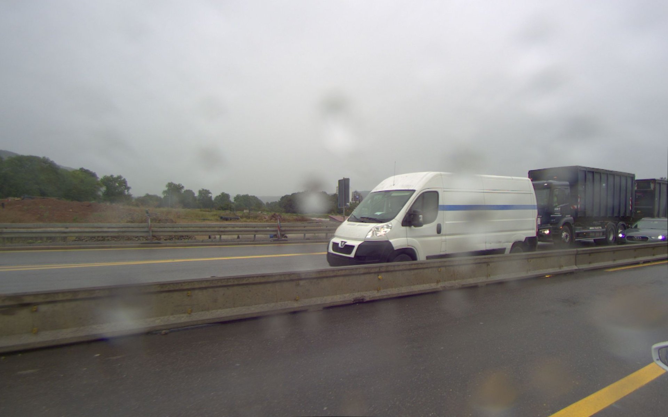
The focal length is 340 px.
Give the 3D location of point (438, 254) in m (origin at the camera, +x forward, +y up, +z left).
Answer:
(7.62, -0.94, -2.26)

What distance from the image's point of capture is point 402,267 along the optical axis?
623 cm

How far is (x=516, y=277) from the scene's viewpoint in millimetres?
7950

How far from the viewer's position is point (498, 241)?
347 inches

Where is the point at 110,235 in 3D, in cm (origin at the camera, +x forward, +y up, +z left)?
(1773, -121, 1170)

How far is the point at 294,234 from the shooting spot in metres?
20.8

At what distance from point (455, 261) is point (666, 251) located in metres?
11.6

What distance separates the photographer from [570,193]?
1692cm

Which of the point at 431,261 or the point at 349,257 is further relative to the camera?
the point at 349,257

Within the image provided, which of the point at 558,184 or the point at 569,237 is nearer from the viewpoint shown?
the point at 569,237

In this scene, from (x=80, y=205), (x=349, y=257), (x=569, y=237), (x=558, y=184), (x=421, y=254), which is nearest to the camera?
(x=421, y=254)

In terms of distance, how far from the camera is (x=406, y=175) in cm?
895

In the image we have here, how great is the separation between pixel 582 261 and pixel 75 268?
13228 millimetres

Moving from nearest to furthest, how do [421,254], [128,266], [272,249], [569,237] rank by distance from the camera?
[421,254]
[128,266]
[272,249]
[569,237]

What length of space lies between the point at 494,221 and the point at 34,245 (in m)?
15.9

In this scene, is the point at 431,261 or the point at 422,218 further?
the point at 422,218

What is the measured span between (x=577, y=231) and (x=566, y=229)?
2.68 ft

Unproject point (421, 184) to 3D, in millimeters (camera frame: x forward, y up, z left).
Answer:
(8036, 613, -2005)

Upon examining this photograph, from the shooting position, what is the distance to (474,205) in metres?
8.34

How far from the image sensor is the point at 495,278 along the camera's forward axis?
755 cm

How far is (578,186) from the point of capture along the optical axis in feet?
54.7

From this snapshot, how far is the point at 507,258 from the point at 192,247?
10.9 meters

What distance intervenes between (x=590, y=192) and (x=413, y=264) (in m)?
15.8
